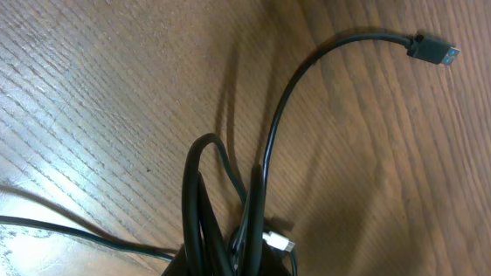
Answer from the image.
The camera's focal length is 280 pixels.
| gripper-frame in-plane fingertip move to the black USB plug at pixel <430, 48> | right by 148 mm, then up by 54 mm |
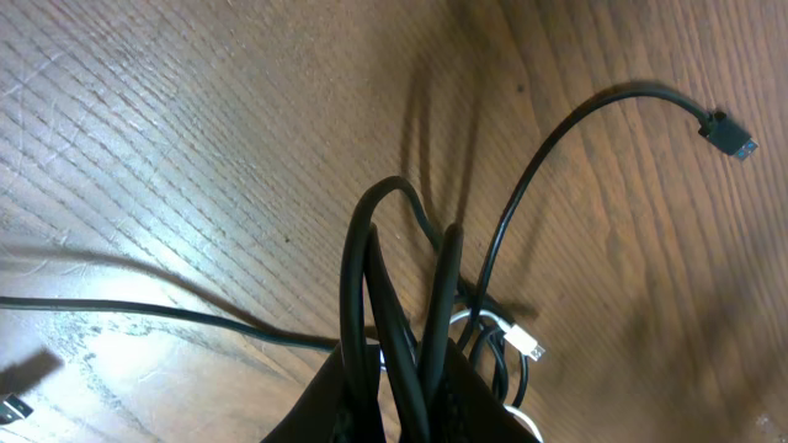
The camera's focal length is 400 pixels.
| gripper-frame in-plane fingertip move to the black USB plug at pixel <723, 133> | right by 188 mm, then up by 18 mm |
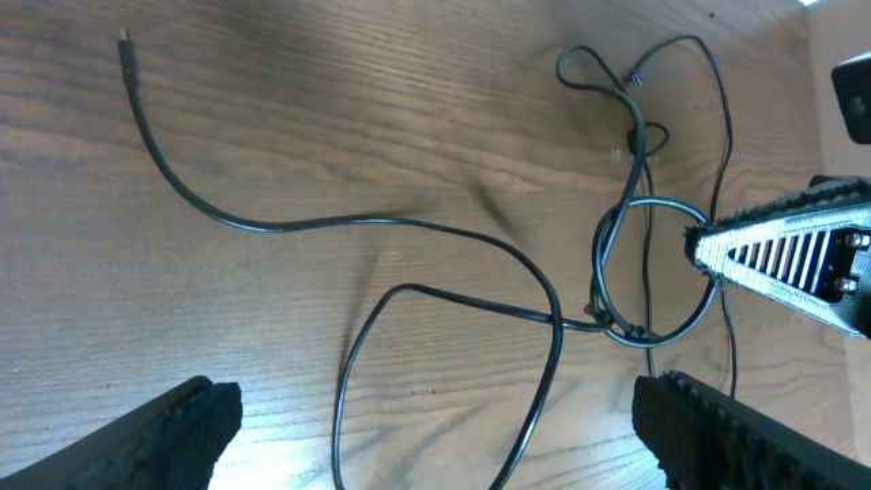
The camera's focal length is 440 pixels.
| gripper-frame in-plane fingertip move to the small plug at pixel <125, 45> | left by 184 mm, then up by 65 mm |
